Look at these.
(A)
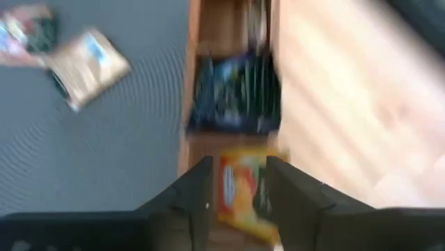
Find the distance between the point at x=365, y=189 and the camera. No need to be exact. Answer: The point at x=365, y=189 sits about 22 centimetres away.
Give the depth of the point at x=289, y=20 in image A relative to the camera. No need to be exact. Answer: About 25 centimetres from the camera.
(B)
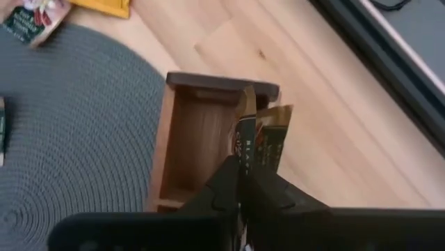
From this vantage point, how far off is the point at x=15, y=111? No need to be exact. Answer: I'd estimate 21 centimetres.
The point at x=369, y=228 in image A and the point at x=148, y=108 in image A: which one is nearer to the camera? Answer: The point at x=369, y=228 in image A is closer.
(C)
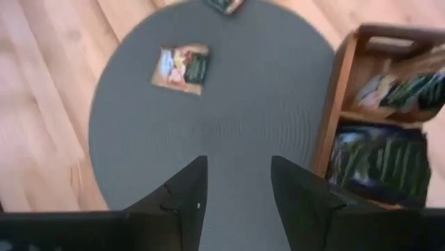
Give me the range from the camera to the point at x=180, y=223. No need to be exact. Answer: Roughly 6 centimetres from the viewpoint.
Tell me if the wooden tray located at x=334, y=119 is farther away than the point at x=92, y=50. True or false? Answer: false
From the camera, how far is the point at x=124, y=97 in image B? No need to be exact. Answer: Estimated at 21 centimetres.
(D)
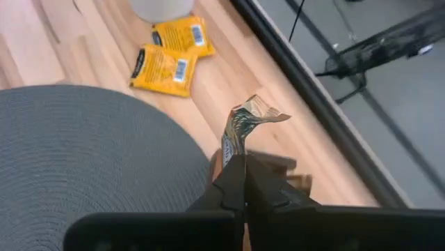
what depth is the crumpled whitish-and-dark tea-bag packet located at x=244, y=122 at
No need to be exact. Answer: I'd estimate 12 centimetres.
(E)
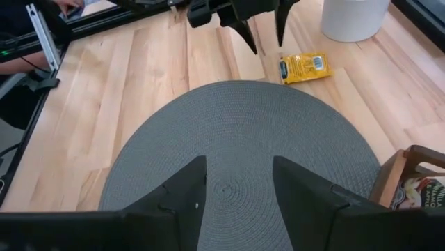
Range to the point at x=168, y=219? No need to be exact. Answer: The depth is 5 centimetres.
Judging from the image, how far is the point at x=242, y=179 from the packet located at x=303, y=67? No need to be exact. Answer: Just about 20 centimetres.
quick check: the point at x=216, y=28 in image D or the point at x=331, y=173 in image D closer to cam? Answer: The point at x=331, y=173 in image D is closer to the camera.
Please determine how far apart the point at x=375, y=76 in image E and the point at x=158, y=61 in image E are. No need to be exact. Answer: Estimated: 39 centimetres.
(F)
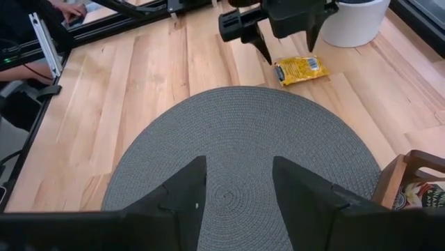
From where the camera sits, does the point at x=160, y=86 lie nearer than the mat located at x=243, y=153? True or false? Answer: false
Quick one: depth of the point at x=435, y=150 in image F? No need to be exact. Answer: I'd estimate 26 centimetres.
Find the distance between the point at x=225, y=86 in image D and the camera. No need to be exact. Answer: That's 30 centimetres.
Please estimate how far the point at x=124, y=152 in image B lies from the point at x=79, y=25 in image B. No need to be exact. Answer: ~13 centimetres
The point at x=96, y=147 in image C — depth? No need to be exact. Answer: Approximately 34 centimetres.
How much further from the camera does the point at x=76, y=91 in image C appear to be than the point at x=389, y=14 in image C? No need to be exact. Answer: Approximately 11 centimetres.
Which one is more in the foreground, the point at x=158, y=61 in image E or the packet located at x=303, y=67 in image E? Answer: Closer: the packet located at x=303, y=67 in image E
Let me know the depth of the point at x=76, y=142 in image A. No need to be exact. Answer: I'd estimate 23 centimetres.
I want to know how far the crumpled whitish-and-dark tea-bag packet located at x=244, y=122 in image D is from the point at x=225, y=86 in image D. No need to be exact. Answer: They're about 18 centimetres apart.
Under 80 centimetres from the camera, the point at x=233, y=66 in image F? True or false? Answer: true
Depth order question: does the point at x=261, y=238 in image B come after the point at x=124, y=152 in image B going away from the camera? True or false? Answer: false
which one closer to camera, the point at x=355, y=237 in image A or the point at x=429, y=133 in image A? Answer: The point at x=355, y=237 in image A is closest.
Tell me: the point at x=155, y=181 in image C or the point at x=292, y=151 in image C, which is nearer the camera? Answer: Looks like the point at x=292, y=151 in image C.
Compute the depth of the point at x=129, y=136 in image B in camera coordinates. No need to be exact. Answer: I'd say 20 centimetres.
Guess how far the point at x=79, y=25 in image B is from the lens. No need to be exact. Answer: Looks like 22 centimetres.
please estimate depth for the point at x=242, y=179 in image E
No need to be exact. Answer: 29 centimetres or so.
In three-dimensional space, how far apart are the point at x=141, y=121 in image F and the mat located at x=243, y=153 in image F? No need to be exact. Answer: I'd say 20 centimetres.
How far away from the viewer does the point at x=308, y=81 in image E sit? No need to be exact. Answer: Close to 35 centimetres.
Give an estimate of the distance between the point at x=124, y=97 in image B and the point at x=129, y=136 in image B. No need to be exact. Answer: About 4 centimetres, straight-line.
